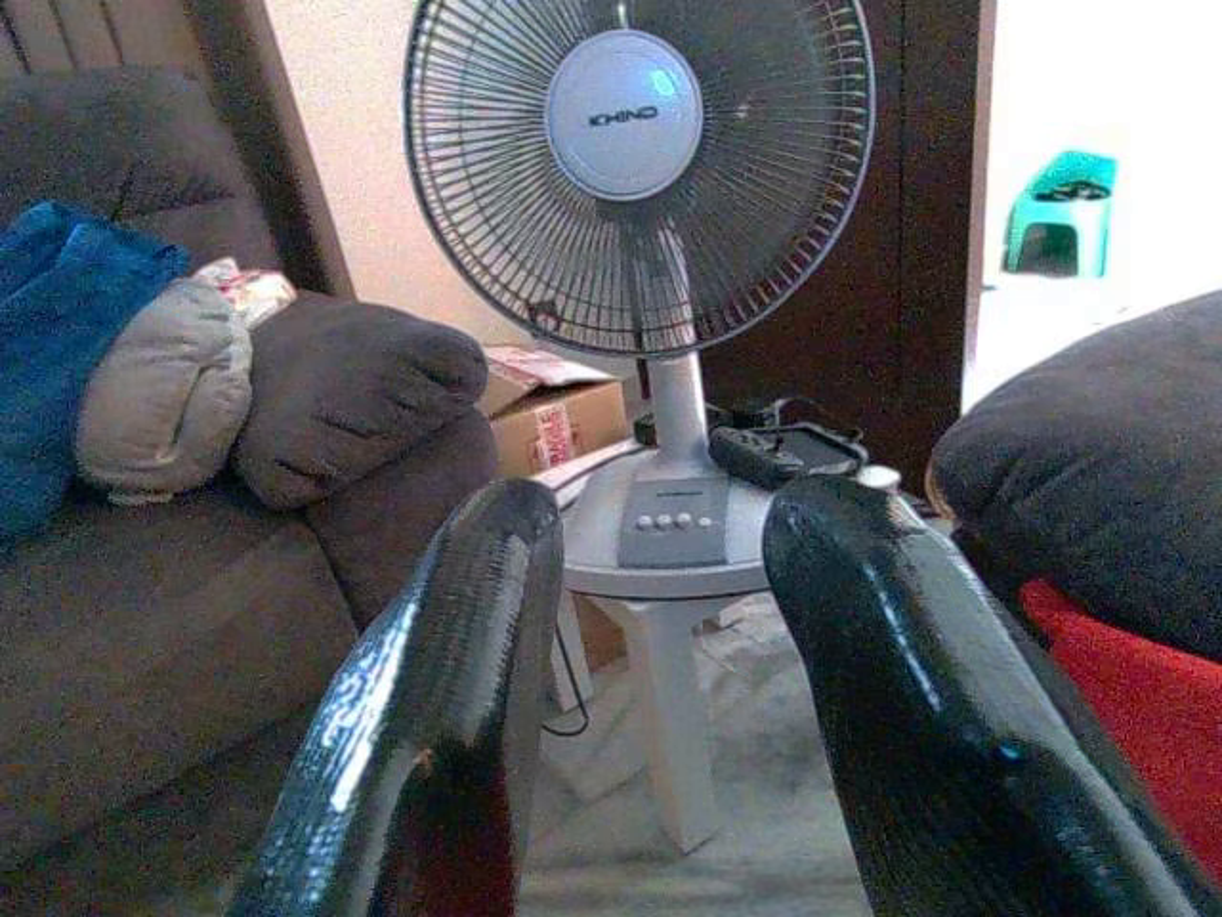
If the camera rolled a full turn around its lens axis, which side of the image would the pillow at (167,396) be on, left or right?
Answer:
left
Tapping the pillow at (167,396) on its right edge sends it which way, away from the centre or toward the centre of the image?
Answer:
away from the centre
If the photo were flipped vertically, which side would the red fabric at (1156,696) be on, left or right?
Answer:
right
